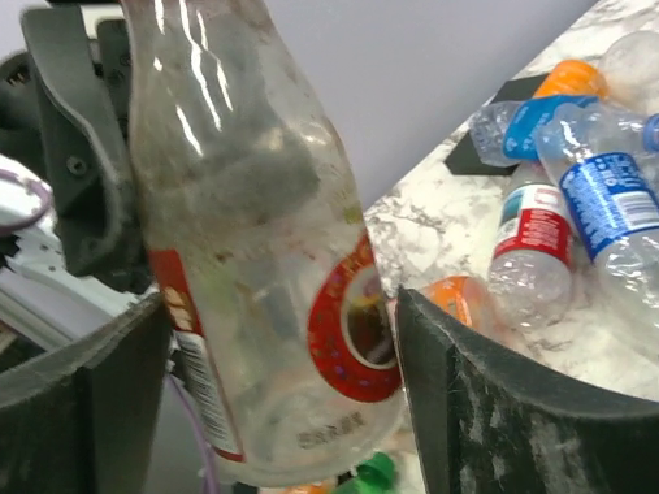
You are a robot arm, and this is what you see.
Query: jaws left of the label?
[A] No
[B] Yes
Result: B
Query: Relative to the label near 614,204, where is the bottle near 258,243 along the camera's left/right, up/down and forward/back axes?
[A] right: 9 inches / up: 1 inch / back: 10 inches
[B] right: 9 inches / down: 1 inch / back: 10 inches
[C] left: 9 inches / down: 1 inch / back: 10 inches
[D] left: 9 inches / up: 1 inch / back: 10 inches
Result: C
